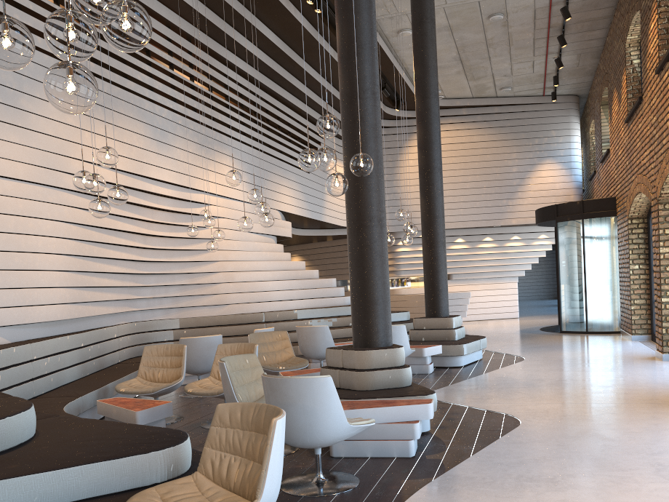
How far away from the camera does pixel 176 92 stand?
378 inches

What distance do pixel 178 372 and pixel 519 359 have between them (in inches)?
218

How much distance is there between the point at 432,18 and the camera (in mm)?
10330

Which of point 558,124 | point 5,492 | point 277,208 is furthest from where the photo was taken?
point 558,124

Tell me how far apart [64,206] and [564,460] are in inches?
225

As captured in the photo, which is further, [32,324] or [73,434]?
[32,324]

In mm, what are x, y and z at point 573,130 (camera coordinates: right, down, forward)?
(6541, -3271, 17942)

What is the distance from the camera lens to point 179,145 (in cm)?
955

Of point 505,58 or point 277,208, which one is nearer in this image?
point 277,208

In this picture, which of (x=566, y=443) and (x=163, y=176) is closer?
(x=566, y=443)

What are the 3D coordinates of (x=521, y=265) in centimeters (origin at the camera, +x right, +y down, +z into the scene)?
(561, 46, 1934)

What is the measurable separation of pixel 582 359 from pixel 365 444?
19.4ft

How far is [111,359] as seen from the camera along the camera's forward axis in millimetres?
8527

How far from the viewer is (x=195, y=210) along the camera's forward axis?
10041mm

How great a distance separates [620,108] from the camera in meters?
12.2

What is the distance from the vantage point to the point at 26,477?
2.73 meters

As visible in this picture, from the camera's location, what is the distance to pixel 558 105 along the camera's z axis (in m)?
18.0

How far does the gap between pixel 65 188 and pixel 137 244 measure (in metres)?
1.91

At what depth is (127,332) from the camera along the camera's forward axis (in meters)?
9.37

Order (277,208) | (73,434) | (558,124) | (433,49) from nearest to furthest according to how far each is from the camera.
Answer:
(73,434), (433,49), (277,208), (558,124)

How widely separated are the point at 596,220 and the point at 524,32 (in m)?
4.05

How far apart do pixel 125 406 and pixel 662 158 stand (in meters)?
7.33

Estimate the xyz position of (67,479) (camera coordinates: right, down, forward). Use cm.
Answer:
(-121, 103, 281)
